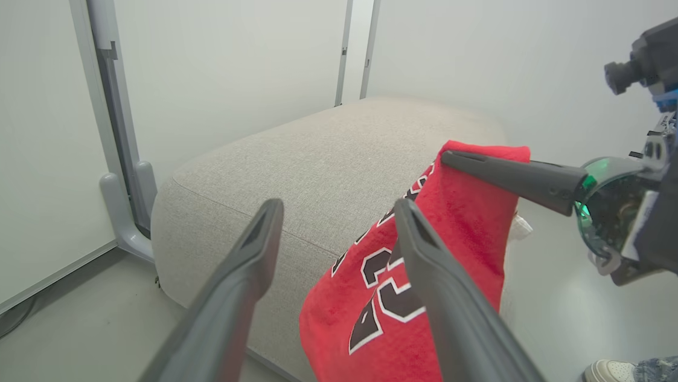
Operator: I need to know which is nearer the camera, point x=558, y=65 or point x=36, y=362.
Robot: Point x=36, y=362.
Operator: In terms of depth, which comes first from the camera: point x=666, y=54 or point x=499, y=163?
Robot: Point x=666, y=54.
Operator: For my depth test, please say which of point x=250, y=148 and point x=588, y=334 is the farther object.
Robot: Point x=588, y=334.
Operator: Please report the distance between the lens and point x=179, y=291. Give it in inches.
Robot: 20 inches.
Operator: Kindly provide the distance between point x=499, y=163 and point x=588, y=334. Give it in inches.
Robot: 32 inches.
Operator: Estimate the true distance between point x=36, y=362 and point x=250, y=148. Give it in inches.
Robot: 22 inches.
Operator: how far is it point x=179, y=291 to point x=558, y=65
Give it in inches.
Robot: 55 inches.
